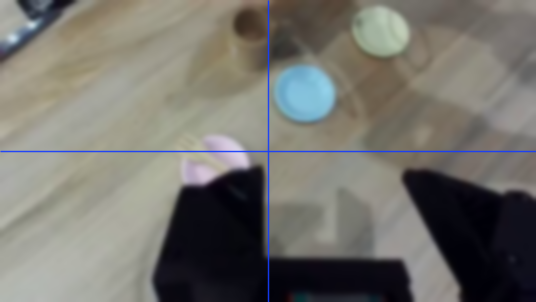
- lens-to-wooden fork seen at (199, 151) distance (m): 0.35
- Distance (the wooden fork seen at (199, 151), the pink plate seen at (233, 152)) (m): 0.04
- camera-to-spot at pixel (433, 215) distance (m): 0.15
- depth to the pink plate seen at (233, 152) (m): 0.37
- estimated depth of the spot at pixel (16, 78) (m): 0.38
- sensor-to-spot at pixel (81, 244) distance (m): 0.34
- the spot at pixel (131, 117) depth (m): 0.38
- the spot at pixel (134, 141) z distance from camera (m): 0.37
